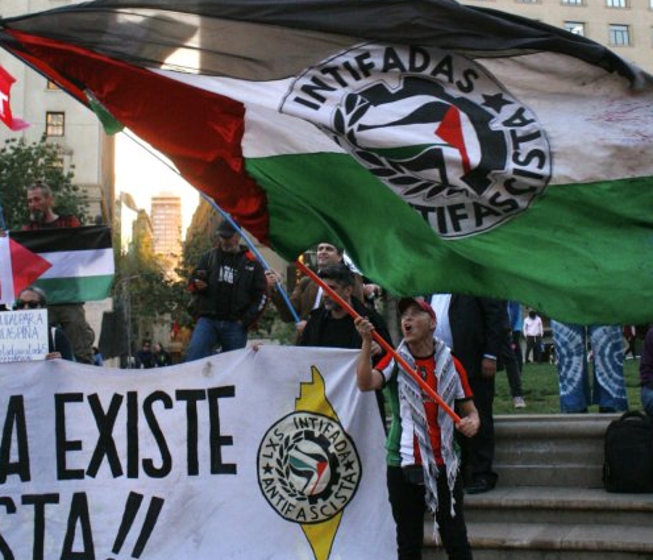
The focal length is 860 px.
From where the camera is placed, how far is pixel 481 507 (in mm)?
6239

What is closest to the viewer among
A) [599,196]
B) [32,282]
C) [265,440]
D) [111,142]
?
[599,196]

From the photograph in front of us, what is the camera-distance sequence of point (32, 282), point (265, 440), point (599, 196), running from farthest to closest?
point (32, 282)
point (265, 440)
point (599, 196)

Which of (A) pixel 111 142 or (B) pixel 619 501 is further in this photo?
(A) pixel 111 142

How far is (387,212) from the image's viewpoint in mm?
4955

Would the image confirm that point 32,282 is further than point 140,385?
Yes

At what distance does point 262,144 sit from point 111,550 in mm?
2899

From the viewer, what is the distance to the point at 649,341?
262 inches

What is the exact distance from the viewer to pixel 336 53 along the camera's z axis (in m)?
4.96

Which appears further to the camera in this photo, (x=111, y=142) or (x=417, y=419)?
(x=111, y=142)

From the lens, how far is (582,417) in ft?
23.4

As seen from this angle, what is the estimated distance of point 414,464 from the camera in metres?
4.72

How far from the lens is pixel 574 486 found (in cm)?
650

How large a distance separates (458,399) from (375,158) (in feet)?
4.75

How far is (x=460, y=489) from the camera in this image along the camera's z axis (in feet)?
15.9

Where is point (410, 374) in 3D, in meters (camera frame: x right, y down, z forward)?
(0.46, 0.53, 4.78)

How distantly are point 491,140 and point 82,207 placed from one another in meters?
41.0

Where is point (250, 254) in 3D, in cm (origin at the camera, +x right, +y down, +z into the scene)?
(-70, -23, 799)

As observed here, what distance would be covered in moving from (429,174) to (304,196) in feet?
2.50

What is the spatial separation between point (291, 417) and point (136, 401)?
1.10 metres

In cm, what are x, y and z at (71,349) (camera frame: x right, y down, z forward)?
(-213, 58, 728)

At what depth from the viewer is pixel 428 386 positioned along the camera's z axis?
4.72 metres

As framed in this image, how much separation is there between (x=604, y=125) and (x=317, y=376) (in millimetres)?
2505
